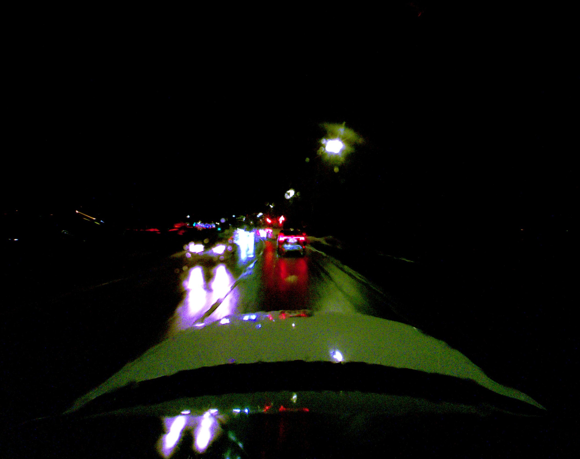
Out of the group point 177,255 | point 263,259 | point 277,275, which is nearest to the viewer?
point 277,275

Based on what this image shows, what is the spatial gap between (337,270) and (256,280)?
9.80 feet

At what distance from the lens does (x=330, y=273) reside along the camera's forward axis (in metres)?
7.37

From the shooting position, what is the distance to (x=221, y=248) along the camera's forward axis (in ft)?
38.1

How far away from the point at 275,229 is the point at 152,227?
16.4m

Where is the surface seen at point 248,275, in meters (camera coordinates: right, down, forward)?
(-1.55, 1.58, 7.38)

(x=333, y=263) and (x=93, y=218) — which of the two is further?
(x=93, y=218)

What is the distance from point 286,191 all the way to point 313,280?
109 feet

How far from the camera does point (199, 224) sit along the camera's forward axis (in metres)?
40.1

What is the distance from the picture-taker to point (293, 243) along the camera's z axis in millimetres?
12499

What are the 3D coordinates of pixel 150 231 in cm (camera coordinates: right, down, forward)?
(-1278, 29, 1926)

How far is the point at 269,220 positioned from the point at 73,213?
71.8ft

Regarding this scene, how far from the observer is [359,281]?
648cm

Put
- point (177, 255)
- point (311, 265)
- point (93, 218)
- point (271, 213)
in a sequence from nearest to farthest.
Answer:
1. point (311, 265)
2. point (177, 255)
3. point (93, 218)
4. point (271, 213)

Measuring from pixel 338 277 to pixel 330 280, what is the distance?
14.6 inches

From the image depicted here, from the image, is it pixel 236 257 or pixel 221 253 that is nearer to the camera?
pixel 221 253

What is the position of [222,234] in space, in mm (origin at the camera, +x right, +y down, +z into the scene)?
(-4283, 354, 13084)

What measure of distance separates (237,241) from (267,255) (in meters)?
2.12

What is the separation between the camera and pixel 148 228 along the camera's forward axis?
18.9 metres

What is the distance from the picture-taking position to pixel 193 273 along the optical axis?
7990mm

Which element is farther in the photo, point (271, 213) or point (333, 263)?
point (271, 213)

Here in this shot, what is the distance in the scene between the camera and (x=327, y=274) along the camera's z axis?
7269 millimetres

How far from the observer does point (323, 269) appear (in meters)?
8.34
